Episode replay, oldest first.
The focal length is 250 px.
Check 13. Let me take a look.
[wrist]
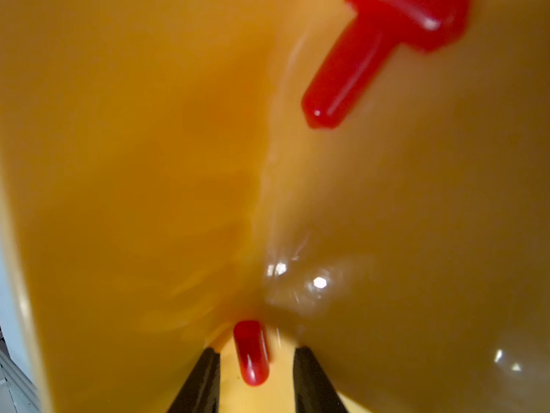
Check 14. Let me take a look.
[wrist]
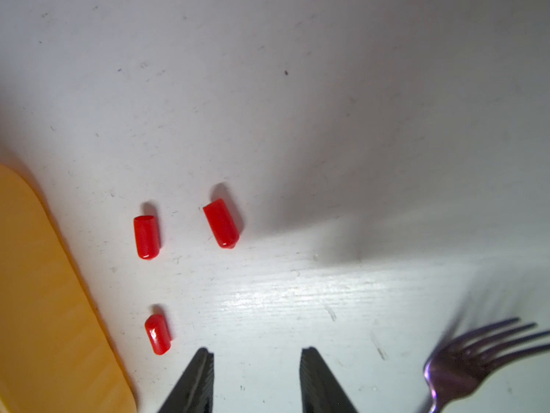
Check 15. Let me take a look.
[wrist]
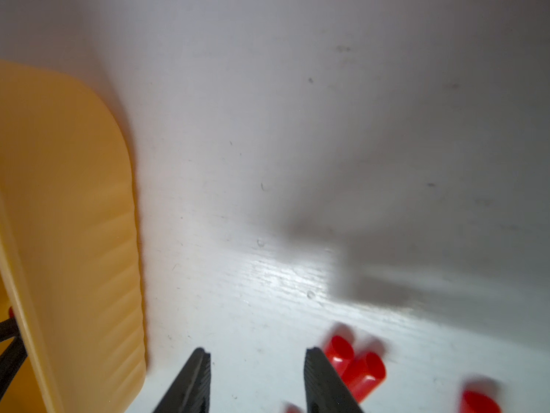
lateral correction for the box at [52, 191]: left
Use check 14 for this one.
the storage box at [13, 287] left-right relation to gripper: left
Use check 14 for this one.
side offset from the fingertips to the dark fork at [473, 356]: 10.0 cm right
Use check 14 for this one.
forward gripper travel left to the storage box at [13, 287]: 4.1 cm
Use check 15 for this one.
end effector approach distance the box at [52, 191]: 2.3 cm
